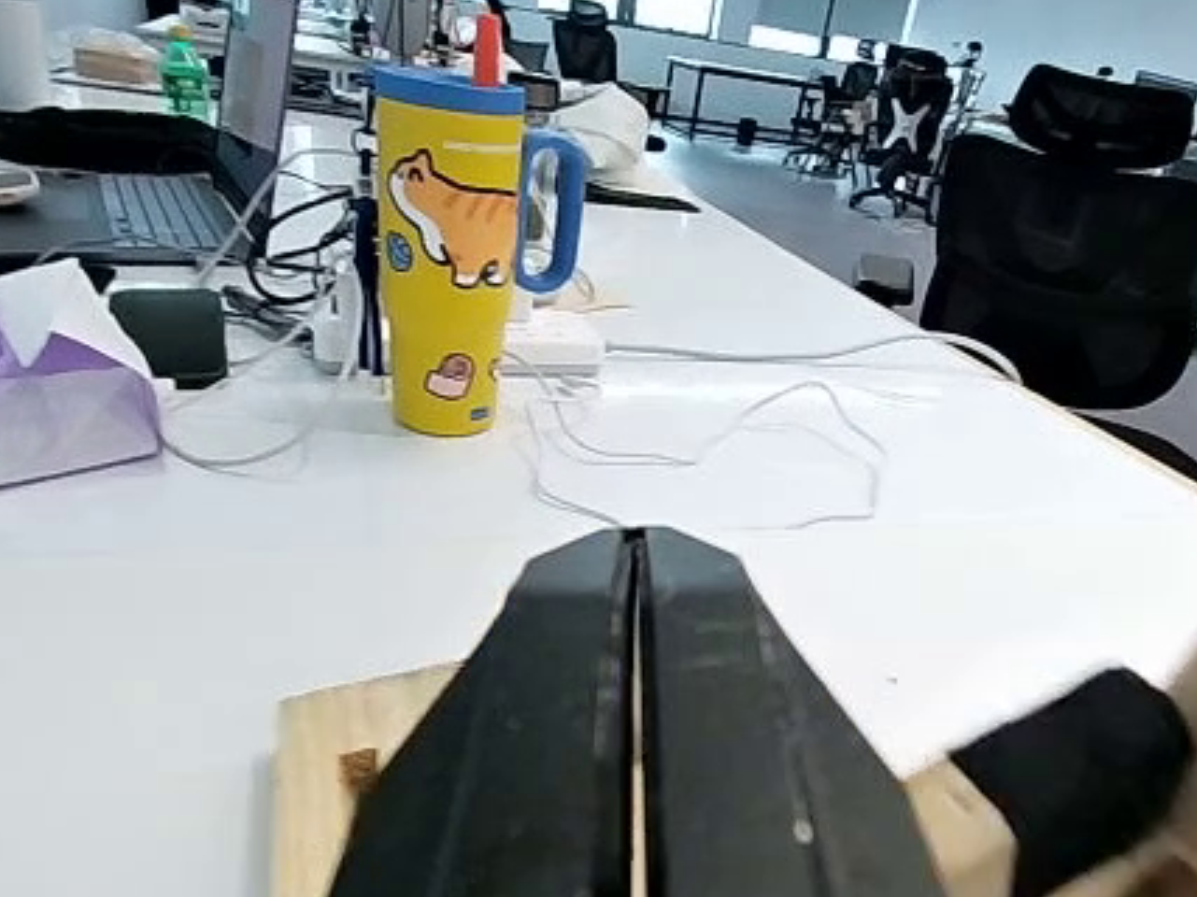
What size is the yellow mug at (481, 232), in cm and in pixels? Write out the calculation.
Actual size ≈ 20.6 cm
Edges: (478, 85), (487, 427)
Size in the image = √((487 - 478)² + (427 - 85)²) = 342 px
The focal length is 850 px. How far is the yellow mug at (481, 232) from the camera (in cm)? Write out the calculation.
Distance = focal length · actual size / size in the image = 850 · 20.6 / 342 = 51.2 cm
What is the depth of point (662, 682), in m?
0.07
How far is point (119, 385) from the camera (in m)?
0.45
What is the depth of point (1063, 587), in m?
0.49
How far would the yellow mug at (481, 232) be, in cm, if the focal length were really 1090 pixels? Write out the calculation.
Distance = focal length · actual size / size in the image = 1090 · 20.6 / 342 = 65.7 cm
